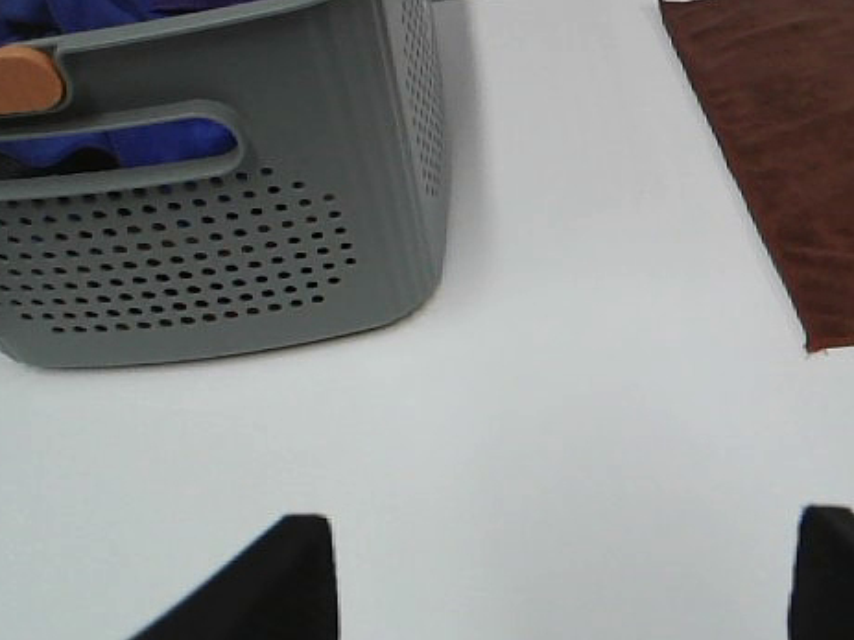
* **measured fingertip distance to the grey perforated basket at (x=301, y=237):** 32 cm
